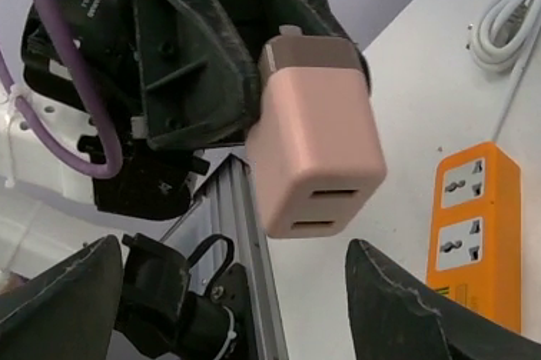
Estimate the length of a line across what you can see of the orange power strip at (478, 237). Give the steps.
Physical span ≈ 5.6 cm
Edges: (431, 237), (520, 237)
Span in the image = 520 - 431 = 89 px
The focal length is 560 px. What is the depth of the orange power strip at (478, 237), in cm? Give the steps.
Distance = focal length * physical span / span in the image = 560 * 5.6 / 89 = 35.2 cm
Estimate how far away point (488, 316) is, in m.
0.320
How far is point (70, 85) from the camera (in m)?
0.323
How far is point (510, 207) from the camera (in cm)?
37.0
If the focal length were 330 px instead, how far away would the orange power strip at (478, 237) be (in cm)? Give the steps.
Distance = focal length * physical span / span in the image = 330 * 5.6 / 89 = 20.8 cm
